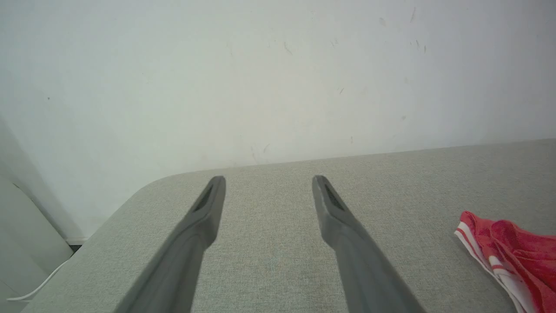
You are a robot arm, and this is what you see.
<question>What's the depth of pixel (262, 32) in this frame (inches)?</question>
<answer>17.2 in</answer>
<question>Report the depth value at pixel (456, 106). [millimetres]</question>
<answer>508 mm</answer>
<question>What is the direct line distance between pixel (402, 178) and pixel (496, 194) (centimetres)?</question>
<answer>11.2 cm</answer>
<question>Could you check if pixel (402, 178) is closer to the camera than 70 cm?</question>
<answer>yep</answer>
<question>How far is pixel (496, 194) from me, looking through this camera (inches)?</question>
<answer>10.3 in</answer>
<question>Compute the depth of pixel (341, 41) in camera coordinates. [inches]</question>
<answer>17.6 in</answer>
